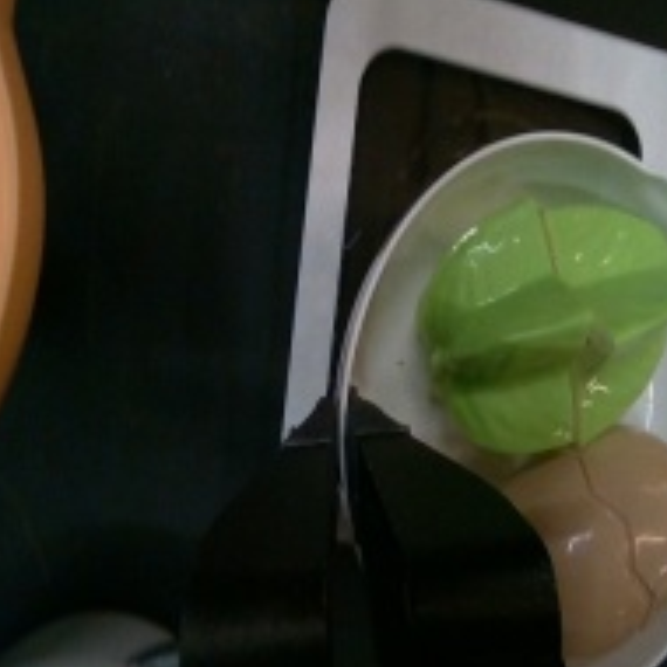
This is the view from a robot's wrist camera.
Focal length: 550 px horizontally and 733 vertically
- Find the depth of pixel column 293, row 658. In cm, please.
- 7.0 cm
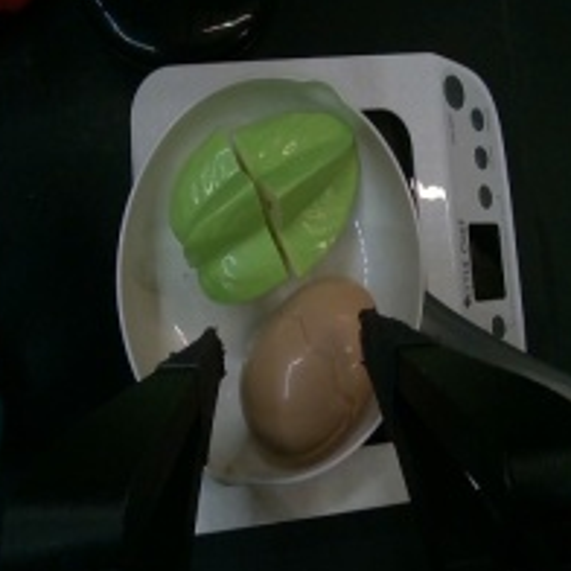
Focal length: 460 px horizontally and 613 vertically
- Find the depth of pixel column 520, row 24. In cm, please.
- 27.8 cm
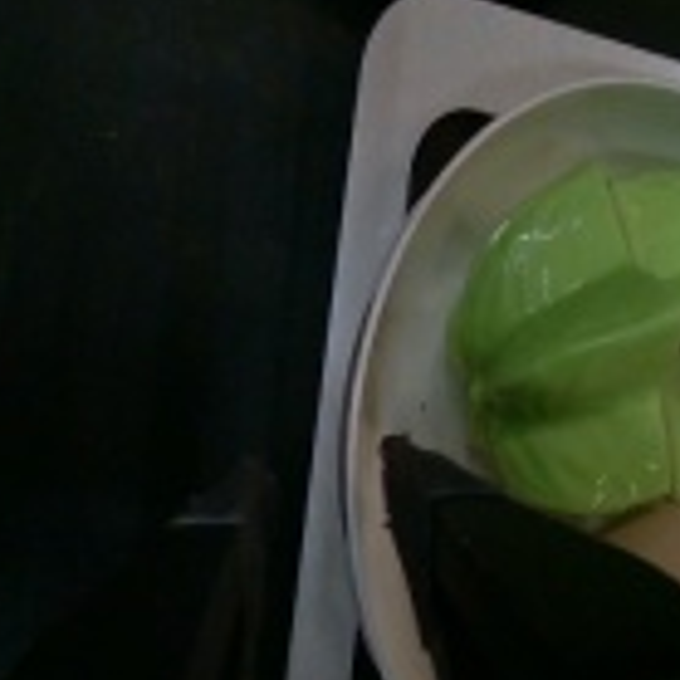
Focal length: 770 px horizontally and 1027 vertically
- Find the depth of pixel column 139, row 46. In cm, please.
- 20.3 cm
